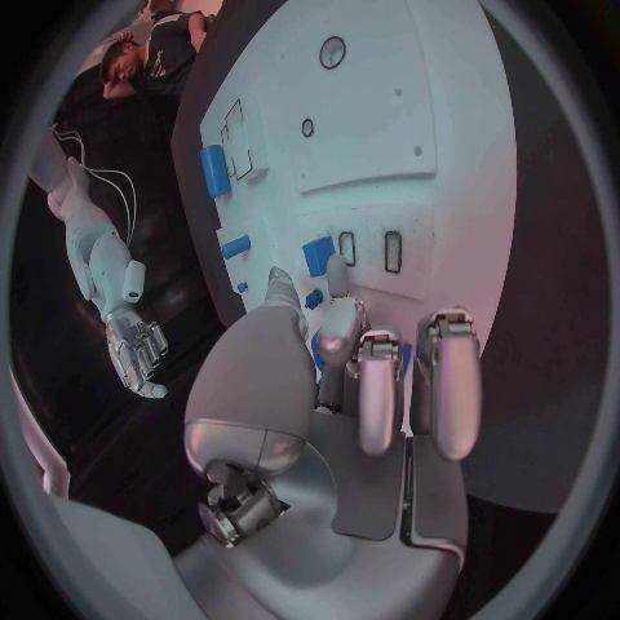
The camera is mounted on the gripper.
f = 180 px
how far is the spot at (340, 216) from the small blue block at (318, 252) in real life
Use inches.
roughly 1.2 inches
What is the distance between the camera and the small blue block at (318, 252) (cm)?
It's about 13.3 centimeters away.
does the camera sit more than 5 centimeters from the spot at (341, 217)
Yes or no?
yes
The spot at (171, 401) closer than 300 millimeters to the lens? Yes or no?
no
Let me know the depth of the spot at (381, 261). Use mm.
It's about 123 millimeters away.
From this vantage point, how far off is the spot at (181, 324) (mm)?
The depth is 1038 millimeters.
